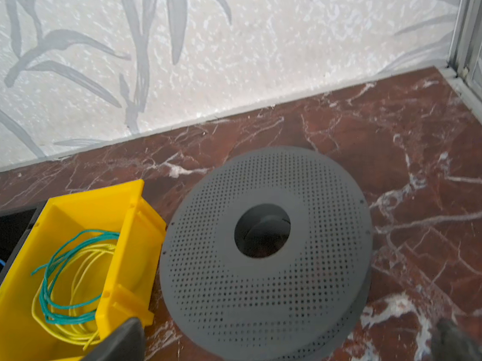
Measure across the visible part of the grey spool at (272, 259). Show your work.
Real span ≈ 19.1 cm
Edge pixels: (162, 250), (369, 268)
Span in the image = √((369 - 162)² + (268 - 250)²) = 208 px
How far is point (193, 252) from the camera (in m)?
0.27
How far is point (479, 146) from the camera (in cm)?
35.7
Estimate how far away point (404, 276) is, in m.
0.28
